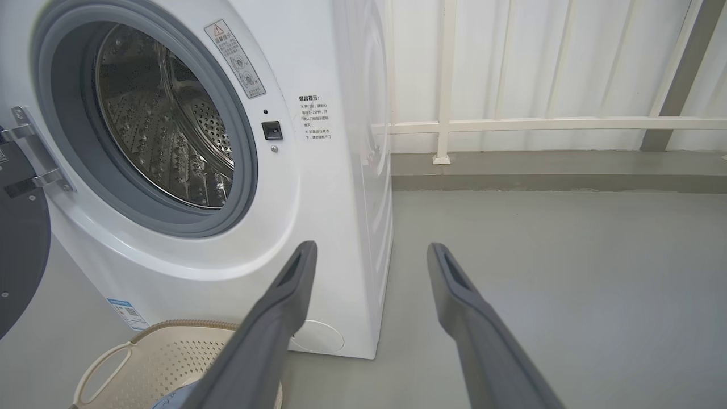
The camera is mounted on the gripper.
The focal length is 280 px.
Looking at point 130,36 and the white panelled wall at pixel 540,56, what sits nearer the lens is point 130,36.
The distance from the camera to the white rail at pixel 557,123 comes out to 952 mm.
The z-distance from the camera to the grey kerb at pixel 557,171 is 947 mm.
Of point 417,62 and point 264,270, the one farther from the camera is point 417,62.
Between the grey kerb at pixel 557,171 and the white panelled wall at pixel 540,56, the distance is 382 mm.
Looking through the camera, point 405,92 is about 987 mm away.
